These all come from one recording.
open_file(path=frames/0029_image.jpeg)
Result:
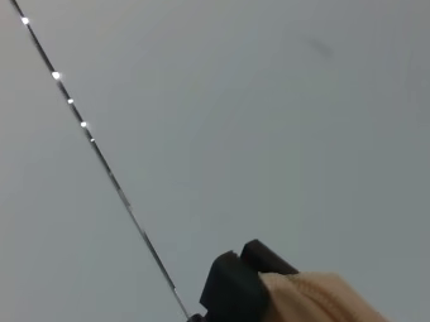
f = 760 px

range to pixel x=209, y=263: 73 centimetres
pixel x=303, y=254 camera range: 74 centimetres
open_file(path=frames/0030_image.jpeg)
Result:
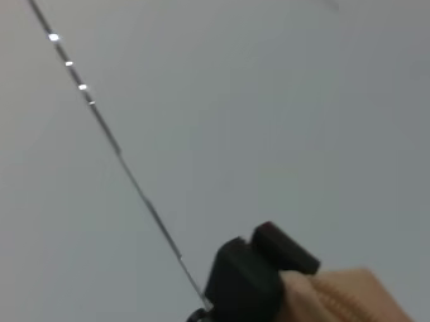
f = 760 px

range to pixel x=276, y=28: 73 centimetres
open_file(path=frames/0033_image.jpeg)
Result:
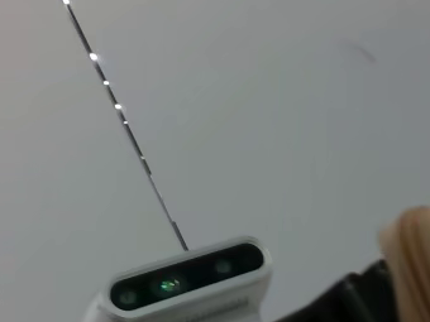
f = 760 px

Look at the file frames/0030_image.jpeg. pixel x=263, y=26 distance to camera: 73 centimetres
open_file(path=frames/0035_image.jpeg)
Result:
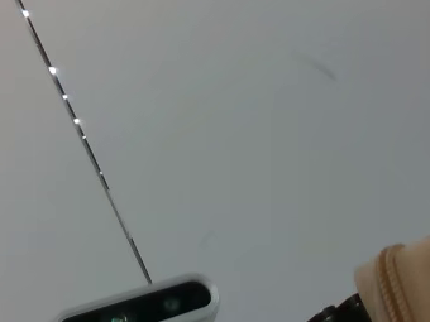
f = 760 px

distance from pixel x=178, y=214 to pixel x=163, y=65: 14 centimetres
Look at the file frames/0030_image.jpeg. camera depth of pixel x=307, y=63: 73 centimetres
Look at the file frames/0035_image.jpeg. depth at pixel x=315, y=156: 75 centimetres
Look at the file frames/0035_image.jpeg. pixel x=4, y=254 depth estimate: 71 centimetres
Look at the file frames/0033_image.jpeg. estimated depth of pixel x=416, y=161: 75 centimetres
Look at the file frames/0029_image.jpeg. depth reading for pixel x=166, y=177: 74 centimetres
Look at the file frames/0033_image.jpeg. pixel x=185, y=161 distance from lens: 74 centimetres
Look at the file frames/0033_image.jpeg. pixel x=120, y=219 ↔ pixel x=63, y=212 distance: 5 centimetres
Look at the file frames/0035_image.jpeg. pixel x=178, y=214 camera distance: 73 centimetres
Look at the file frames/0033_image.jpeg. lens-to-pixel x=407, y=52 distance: 76 centimetres
